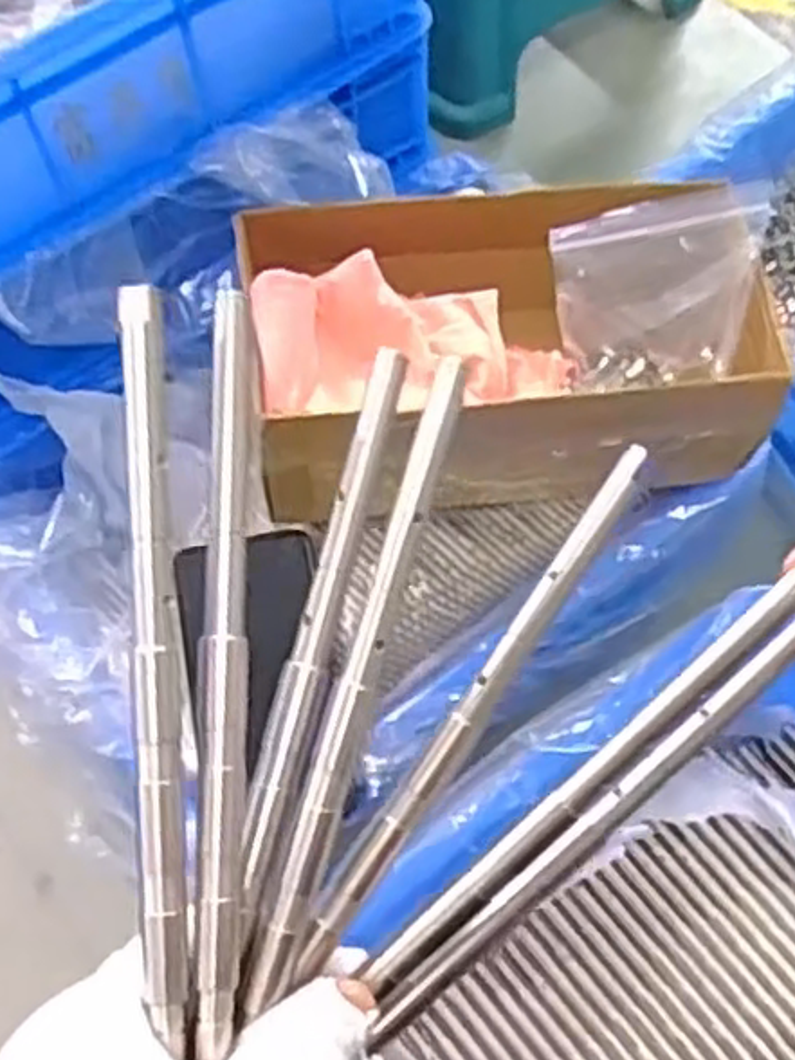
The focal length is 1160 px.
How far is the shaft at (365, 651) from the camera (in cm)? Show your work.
Edges: (457, 362), (252, 1019)
Actual size ≈ 14.7 cm
Apparent size = √((457 − 252)² + (1019 − 362)²) = 688 px
Distance from the camera = focal length × actual size / apparent size = 1160 × 14.7 / 688 = 24.8 cm
